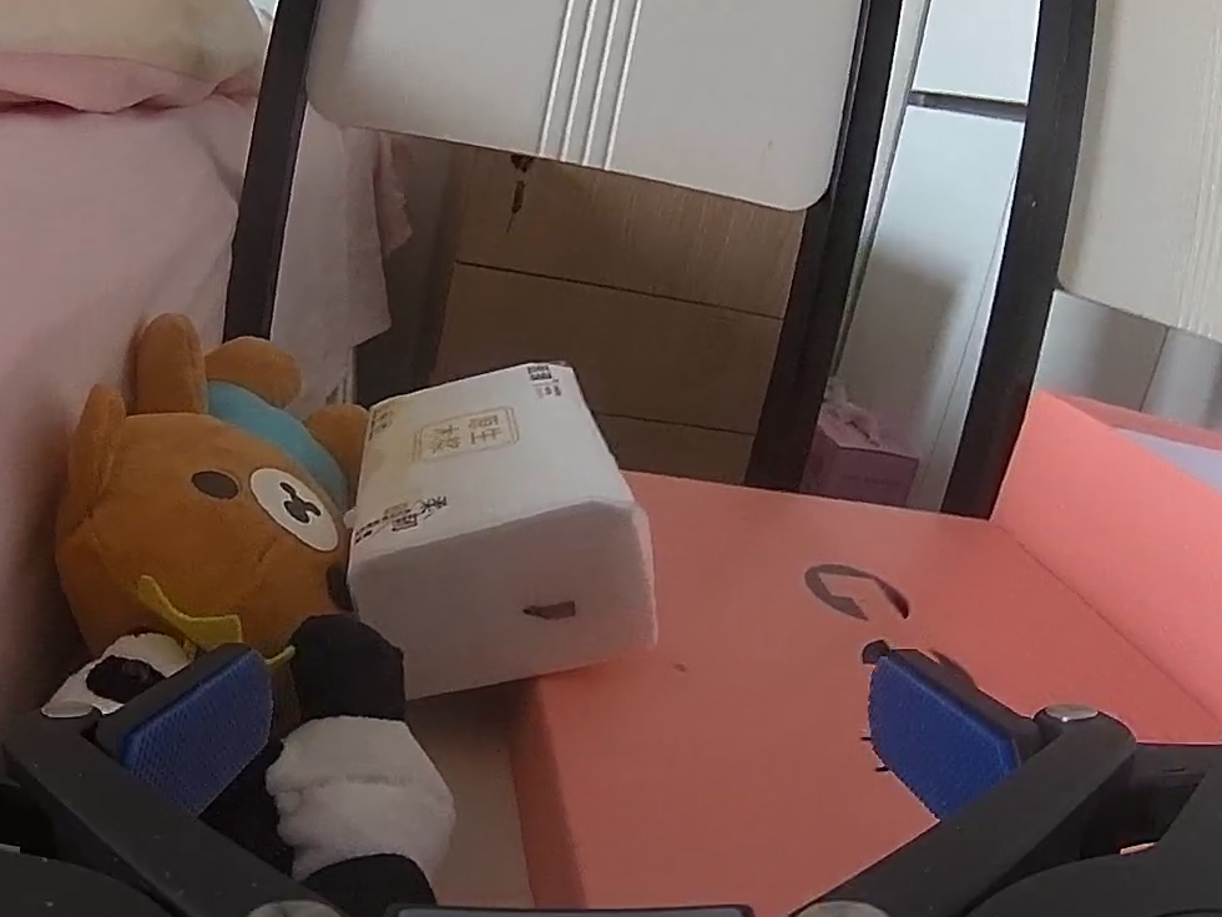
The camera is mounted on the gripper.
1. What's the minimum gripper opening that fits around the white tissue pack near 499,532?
approx. 82 mm
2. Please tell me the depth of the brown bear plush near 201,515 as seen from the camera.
approx. 243 mm
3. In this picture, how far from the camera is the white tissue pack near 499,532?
approx. 261 mm
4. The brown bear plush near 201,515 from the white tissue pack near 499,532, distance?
approx. 84 mm
